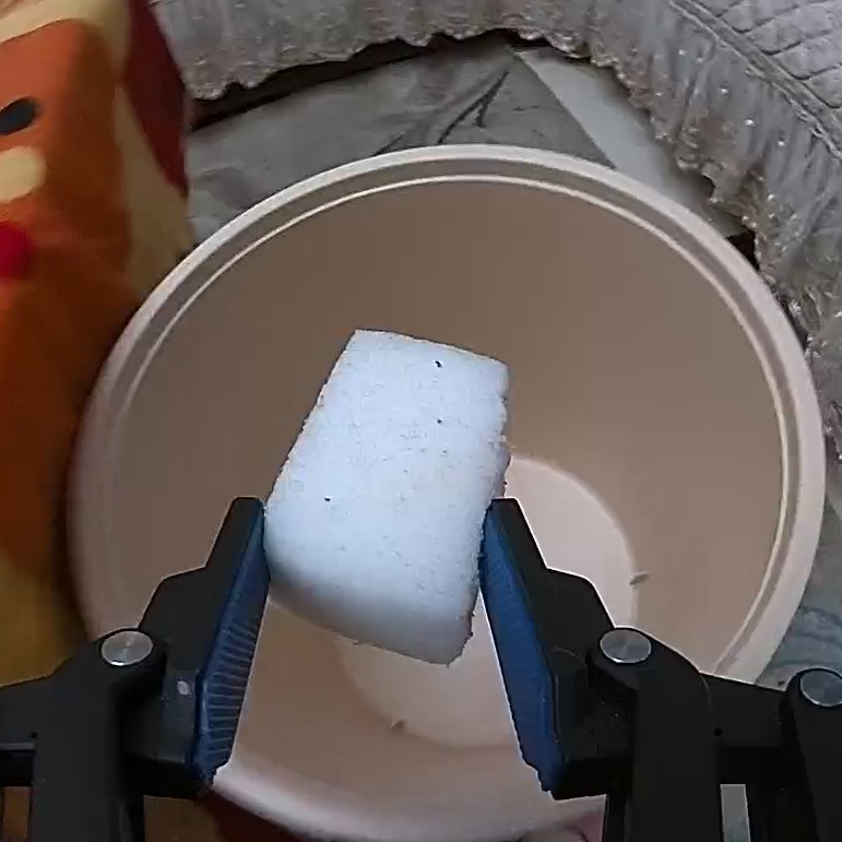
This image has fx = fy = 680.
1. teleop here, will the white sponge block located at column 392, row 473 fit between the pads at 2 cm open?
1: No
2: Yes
1: No
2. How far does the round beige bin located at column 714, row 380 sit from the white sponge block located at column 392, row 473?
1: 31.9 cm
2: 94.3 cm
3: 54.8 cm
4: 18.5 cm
4: 18.5 cm
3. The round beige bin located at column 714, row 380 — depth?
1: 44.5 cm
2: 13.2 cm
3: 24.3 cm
3: 24.3 cm
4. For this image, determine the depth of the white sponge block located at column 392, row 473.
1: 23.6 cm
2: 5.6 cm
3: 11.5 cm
3: 11.5 cm
